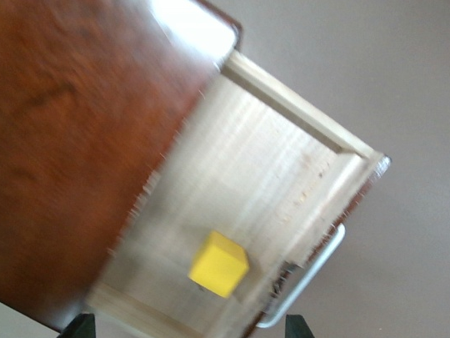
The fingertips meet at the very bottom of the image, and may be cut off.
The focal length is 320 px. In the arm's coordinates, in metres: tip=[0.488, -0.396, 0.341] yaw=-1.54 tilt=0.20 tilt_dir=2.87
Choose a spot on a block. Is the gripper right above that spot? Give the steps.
Block: at (219, 268)
Going straight down, the gripper lands at: (214, 200)
Gap right in the picture ≈ 0.007 m
Gap up in the picture ≈ -0.064 m
Picture right, in the arm's axes = (cos(yaw), sin(yaw)) = (cos(-1.54), sin(-1.54)) = (0.031, -1.000)
Picture up, in the arm's axes = (-sin(yaw), cos(yaw)) = (1.000, 0.031)
Move = gap right × picture right + gap up × picture up = 0.007 × (0.031, -1.000) + (-0.064) × (1.000, 0.031) = (-0.064, -0.009) m
New position = tip + move = (0.488, -0.396) + (-0.064, -0.009) = (0.424, -0.405) m
Distance to move = √((-0.064)² + (-0.009)²) = 0.065 m
Lined up (within 0.02 m)? 0.065 ≥ 0.02, so no
